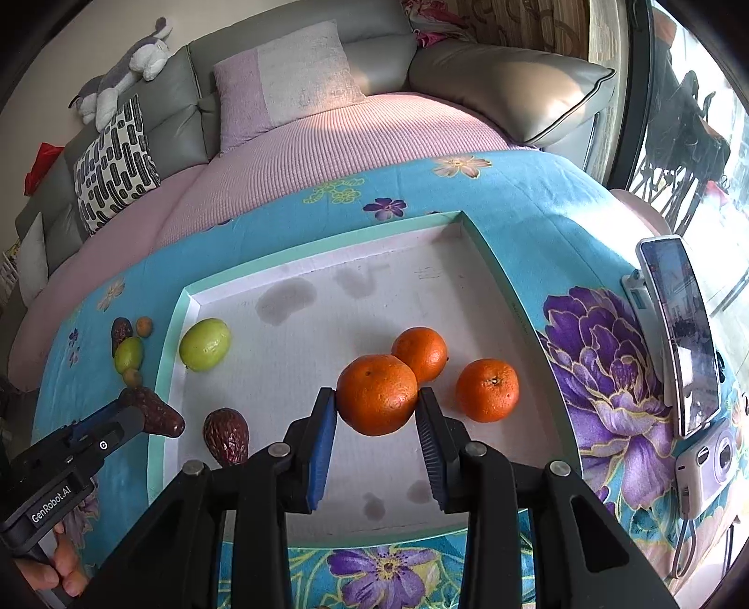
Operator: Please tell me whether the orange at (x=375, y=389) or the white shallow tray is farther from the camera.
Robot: Probably the white shallow tray.
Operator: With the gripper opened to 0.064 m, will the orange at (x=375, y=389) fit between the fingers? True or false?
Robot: True
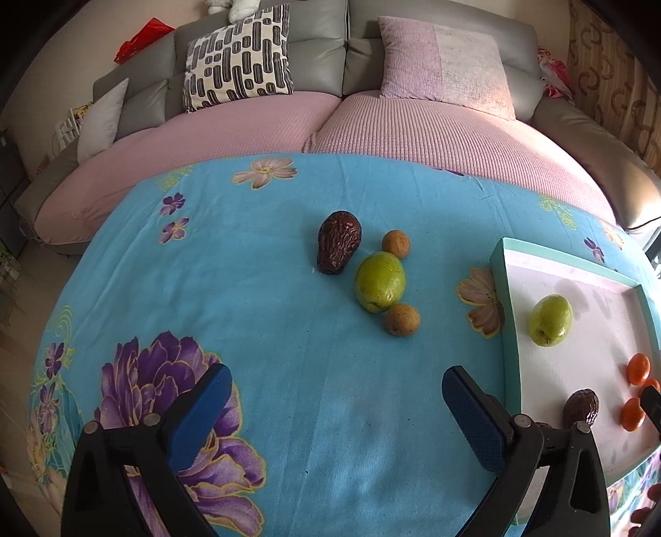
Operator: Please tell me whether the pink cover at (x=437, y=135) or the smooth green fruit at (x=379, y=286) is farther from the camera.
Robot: Probably the pink cover.
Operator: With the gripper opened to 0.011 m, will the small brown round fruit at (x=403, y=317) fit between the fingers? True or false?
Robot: False
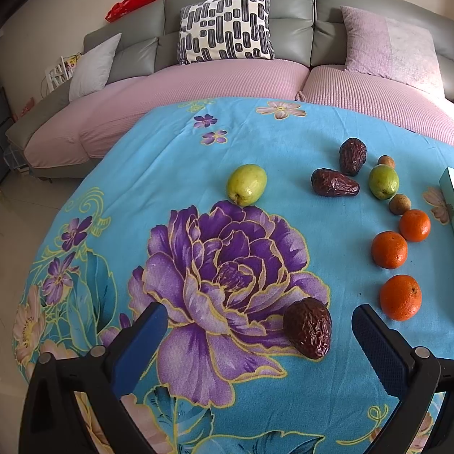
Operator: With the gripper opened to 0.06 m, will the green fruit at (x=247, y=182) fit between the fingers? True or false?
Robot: True
